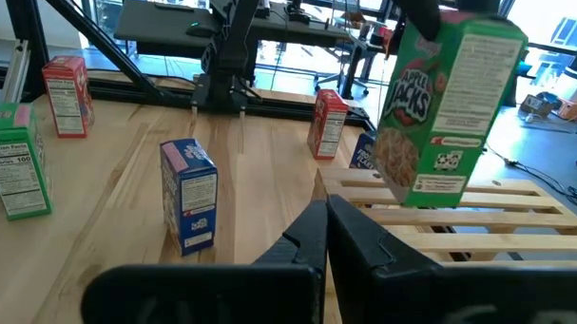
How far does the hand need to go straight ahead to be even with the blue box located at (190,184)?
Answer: Around 19.6 centimeters
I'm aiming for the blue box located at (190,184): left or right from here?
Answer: Left
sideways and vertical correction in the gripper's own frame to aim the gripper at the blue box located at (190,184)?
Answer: Left: 12.5 centimeters, down: 8.9 centimeters
